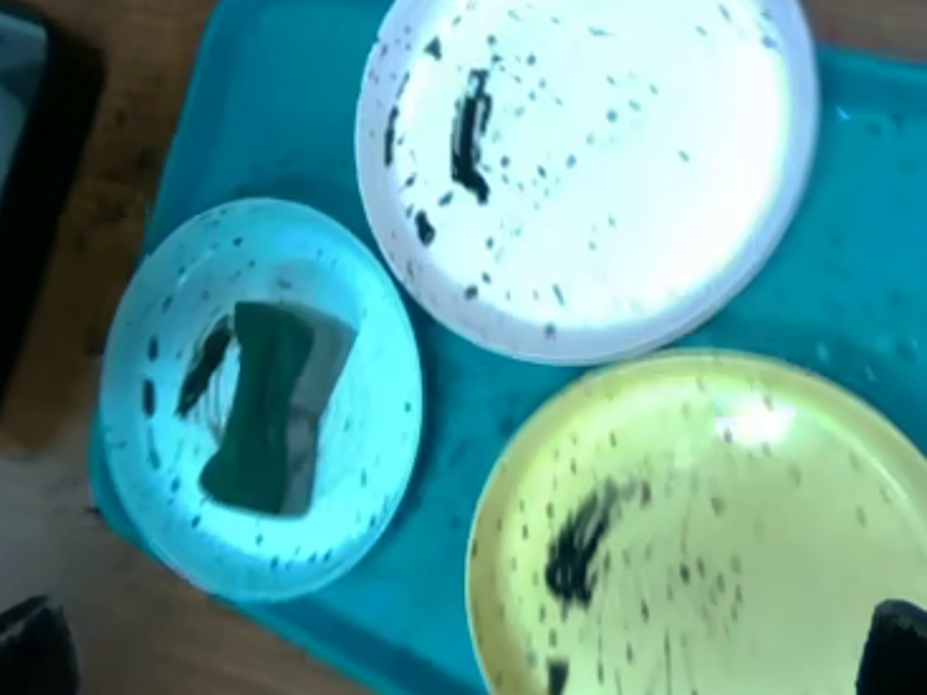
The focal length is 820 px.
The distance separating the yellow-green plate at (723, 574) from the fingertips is 9.6 inches.
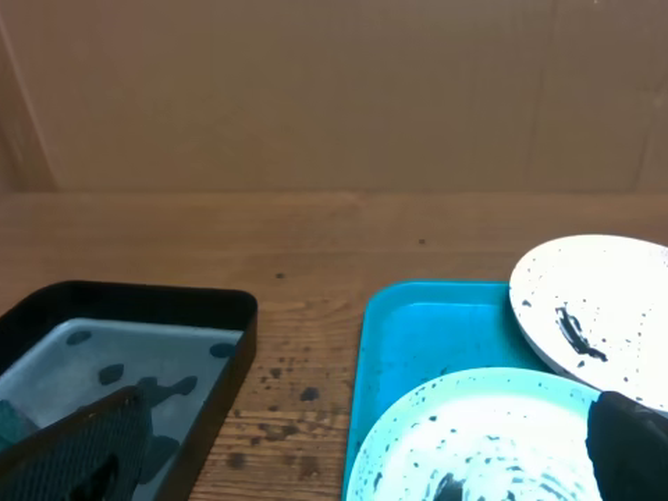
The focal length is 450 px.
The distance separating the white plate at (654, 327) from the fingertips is 12.9 inches.
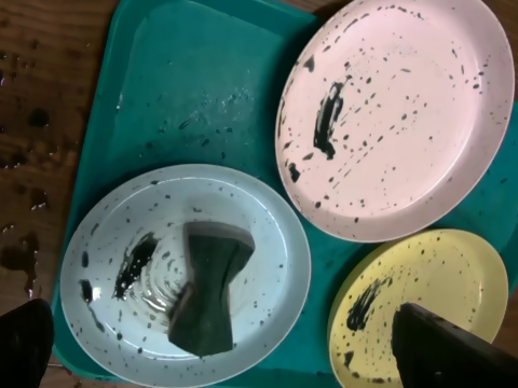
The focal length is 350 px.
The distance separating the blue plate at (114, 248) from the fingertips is 7.2 inches.
